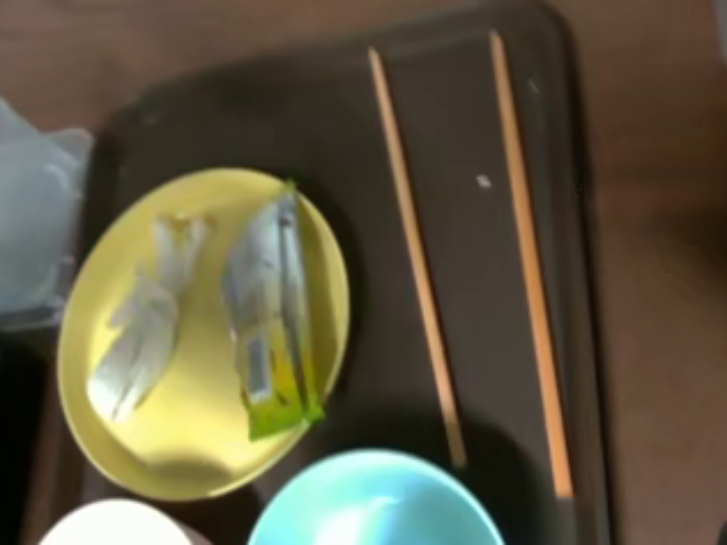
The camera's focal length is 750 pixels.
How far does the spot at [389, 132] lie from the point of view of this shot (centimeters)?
41.1

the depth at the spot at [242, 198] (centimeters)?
42.7

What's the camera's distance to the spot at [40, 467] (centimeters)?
43.0

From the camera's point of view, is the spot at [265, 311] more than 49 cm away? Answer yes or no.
No.

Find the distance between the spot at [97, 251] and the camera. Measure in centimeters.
44.1

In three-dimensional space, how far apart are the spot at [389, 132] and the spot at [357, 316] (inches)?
4.0

